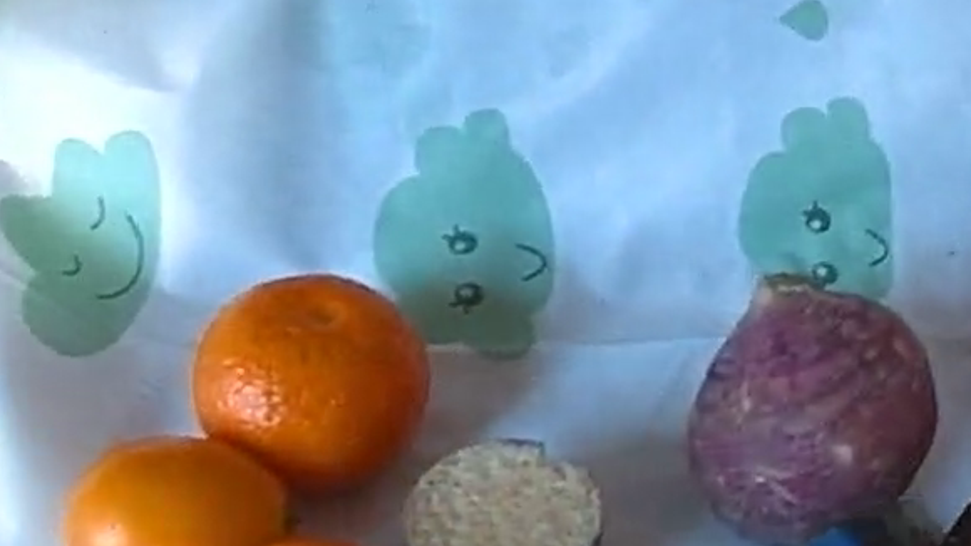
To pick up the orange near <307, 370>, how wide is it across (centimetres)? 4.4
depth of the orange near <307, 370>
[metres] 0.186
